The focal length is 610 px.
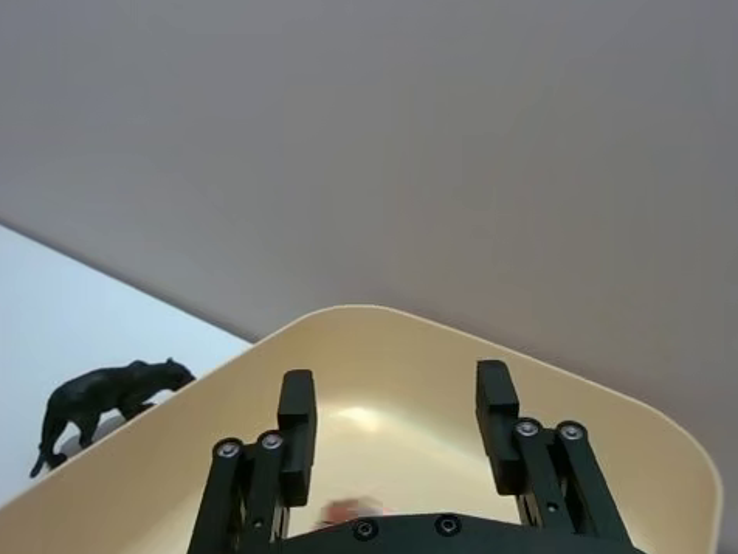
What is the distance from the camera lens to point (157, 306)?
0.543 meters

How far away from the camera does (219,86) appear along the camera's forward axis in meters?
0.438

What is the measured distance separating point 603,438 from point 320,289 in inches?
8.68

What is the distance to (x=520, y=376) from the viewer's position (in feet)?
1.169

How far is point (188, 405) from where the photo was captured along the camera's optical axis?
1.079ft

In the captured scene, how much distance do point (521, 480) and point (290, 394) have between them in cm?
6.4

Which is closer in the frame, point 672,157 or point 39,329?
point 672,157

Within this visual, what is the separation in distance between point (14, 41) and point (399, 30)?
0.387m

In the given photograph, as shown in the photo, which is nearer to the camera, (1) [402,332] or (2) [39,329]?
(1) [402,332]

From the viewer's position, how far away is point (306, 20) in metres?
0.380

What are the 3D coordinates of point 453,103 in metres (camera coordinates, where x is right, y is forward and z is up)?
(0.049, 0.347, 0.100)

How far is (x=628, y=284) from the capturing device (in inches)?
12.92

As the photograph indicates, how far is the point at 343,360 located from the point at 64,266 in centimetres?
33.4

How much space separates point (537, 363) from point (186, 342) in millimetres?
292

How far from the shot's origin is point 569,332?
1.173ft

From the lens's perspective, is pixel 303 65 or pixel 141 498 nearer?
pixel 141 498

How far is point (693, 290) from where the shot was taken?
0.310 m

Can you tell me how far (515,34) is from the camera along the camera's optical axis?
1.030 feet

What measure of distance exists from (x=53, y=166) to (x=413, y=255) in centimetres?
38.6

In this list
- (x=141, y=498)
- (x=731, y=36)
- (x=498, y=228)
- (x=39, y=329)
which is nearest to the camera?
(x=731, y=36)

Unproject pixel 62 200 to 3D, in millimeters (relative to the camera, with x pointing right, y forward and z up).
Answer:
(-296, 593, 74)

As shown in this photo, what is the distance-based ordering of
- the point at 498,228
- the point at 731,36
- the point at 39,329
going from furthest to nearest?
the point at 39,329 > the point at 498,228 > the point at 731,36

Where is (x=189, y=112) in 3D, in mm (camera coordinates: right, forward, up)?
(-136, 463, 125)
